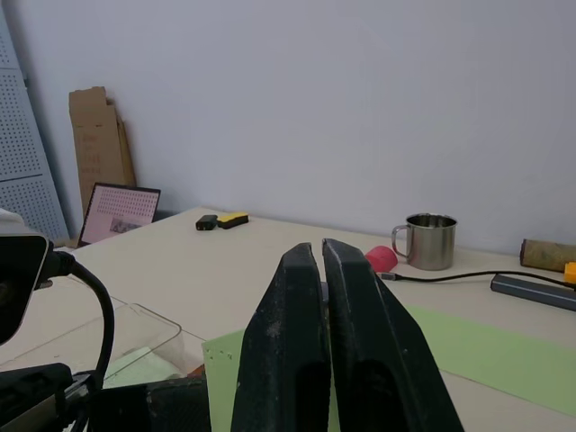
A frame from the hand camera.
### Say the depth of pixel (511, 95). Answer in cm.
50.8 cm

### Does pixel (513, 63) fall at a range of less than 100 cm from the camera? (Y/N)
Y

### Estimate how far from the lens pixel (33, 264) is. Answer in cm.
14.7 cm

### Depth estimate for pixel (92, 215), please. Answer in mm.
1113 mm

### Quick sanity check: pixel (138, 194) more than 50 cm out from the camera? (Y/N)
Y

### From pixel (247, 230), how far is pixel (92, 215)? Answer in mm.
632 mm

